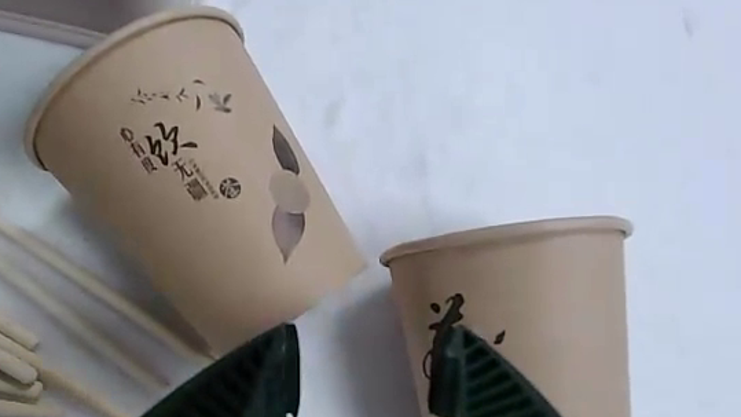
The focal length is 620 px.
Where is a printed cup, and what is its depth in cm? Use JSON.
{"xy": [178, 147], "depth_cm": 15.3}
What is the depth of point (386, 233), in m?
0.231
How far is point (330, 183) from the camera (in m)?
0.234
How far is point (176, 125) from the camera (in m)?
0.152
